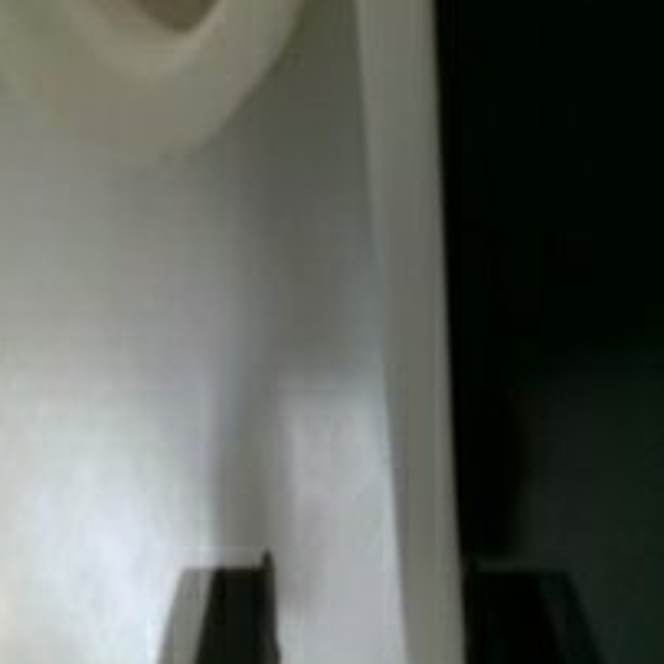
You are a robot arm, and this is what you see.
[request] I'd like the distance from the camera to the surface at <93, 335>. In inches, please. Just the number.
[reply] 3.3
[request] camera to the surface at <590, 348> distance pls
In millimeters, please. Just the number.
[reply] 81
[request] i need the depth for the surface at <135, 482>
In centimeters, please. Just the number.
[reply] 8.9
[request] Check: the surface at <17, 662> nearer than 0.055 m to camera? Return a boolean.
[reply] False
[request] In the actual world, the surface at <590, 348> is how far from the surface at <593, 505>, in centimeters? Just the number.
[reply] 1.6
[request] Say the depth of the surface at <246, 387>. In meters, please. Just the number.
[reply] 0.084
